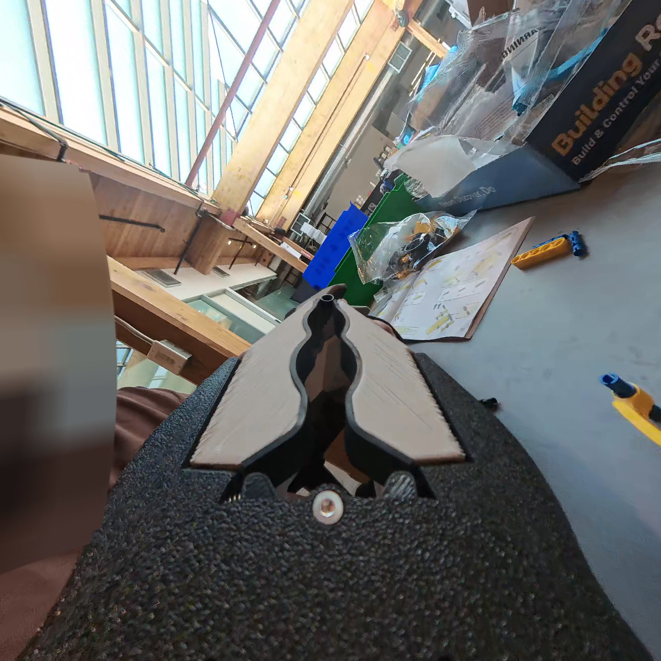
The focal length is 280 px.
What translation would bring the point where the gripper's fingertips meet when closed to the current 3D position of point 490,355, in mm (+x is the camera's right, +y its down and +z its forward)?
(110, 31, 37)

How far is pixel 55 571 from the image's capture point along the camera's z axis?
209mm

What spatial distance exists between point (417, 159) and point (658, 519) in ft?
0.98

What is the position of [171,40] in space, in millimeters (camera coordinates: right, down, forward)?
(-2717, -4964, 4752)

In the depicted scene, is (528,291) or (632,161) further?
(528,291)

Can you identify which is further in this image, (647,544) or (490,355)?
(490,355)

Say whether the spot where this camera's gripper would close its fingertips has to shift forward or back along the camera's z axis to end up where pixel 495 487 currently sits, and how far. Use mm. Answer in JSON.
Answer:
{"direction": "back", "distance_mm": 94}

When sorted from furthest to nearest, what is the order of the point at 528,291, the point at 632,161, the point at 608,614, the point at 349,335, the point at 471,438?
the point at 528,291
the point at 632,161
the point at 349,335
the point at 471,438
the point at 608,614

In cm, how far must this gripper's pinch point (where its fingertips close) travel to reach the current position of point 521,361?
11.8

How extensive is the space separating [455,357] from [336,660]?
214 millimetres

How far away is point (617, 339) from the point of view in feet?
0.41

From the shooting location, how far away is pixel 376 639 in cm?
3.8

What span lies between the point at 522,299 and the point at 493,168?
0.442 feet

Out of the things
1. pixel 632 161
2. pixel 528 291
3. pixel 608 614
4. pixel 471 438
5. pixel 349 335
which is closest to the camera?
pixel 608 614

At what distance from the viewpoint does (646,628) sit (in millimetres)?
75

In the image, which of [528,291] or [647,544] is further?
[528,291]

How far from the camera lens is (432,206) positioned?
1.491 feet

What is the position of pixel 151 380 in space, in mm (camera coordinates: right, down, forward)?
(-2247, 633, 3478)

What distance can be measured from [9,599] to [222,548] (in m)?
0.29

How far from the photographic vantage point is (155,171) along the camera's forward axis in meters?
4.17

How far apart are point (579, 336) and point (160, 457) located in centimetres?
18.4

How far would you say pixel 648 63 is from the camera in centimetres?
17.7

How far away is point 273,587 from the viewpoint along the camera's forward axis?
4.2 centimetres

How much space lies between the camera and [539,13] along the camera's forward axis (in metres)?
0.20

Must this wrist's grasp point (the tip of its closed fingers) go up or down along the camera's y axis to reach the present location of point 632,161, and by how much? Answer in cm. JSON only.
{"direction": "up", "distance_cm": 7.5}

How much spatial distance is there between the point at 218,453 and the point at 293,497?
47.6 cm

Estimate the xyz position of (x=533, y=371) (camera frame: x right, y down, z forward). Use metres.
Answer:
(0.112, 0.023, 0.153)
